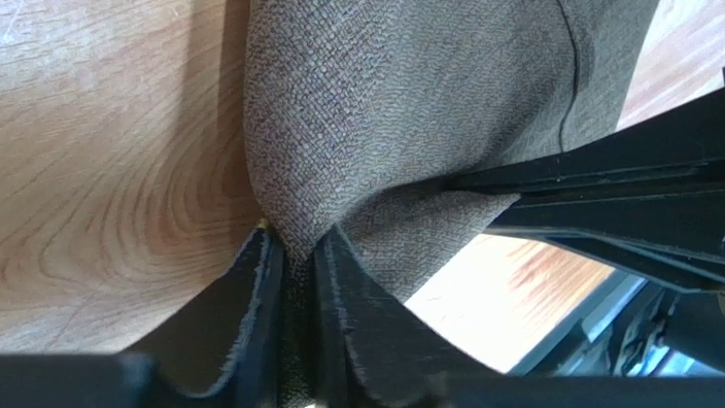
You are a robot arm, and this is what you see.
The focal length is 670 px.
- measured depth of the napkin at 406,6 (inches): 6.0
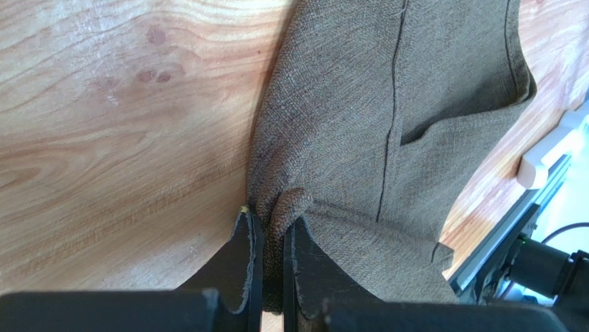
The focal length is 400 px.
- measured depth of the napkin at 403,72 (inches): 7.8
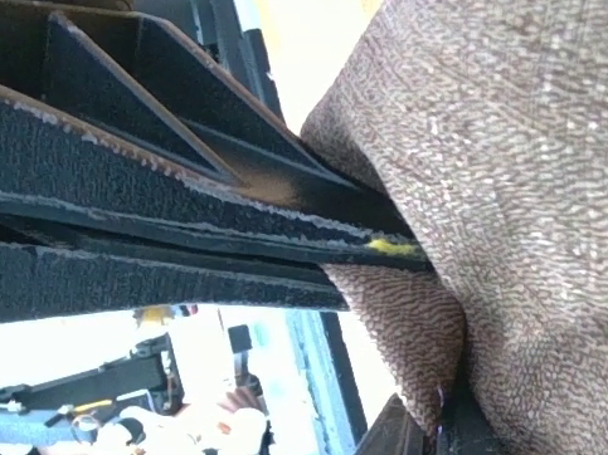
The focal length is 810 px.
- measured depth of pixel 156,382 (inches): 44.4
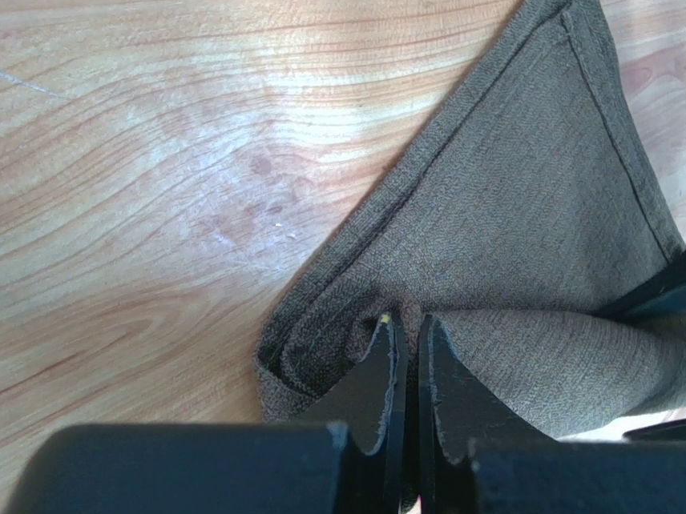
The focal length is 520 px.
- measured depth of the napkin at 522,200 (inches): 7.3
